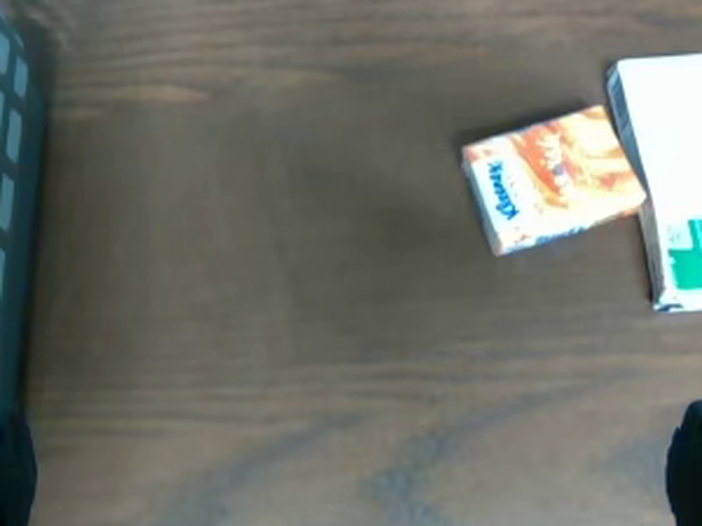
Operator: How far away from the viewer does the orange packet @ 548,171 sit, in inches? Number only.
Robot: 14
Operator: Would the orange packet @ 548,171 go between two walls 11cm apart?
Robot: yes
